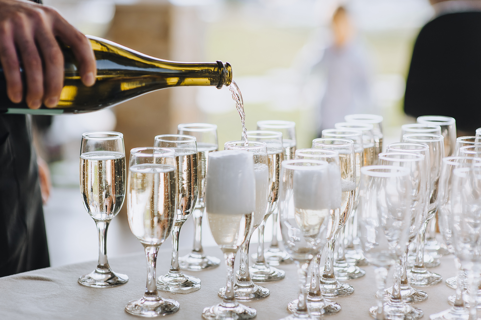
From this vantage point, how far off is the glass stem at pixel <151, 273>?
~99.7 cm.
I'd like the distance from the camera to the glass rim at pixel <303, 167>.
~92.8 cm.
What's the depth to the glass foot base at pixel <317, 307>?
~100.3 cm.
